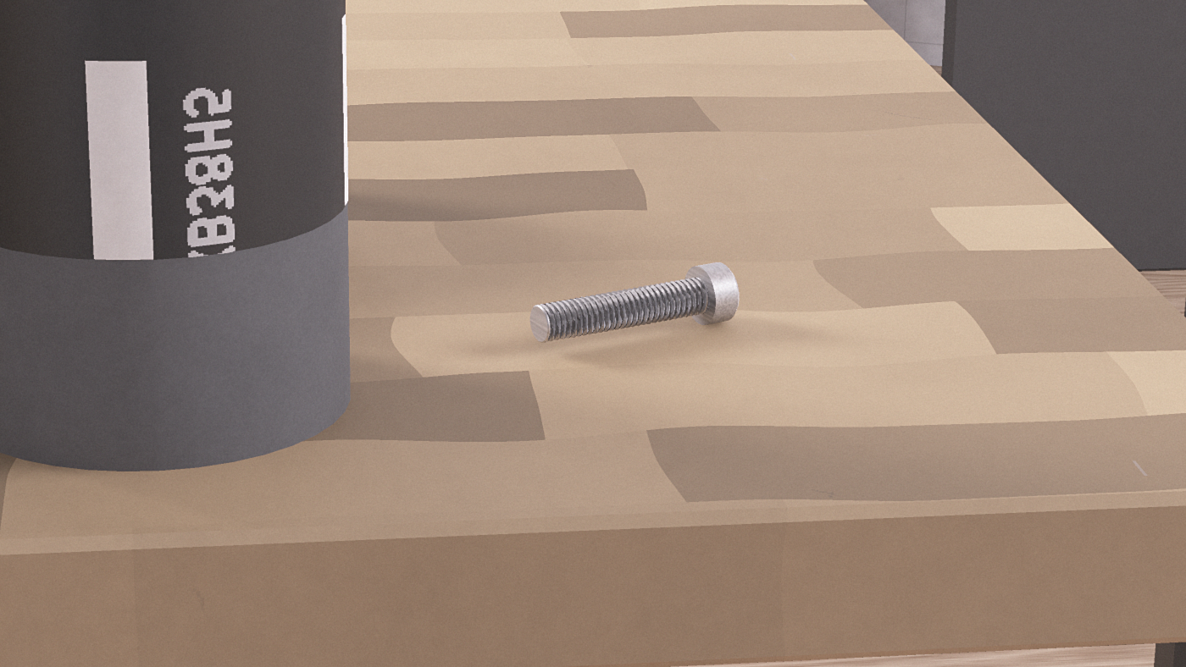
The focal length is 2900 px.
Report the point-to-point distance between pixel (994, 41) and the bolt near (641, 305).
229.2 cm
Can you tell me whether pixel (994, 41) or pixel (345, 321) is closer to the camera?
pixel (345, 321)
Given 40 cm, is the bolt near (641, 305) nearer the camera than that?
no
